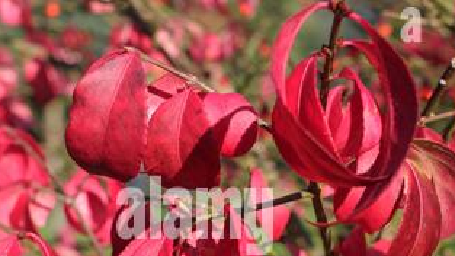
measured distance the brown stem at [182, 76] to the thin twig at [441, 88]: 0.10 meters
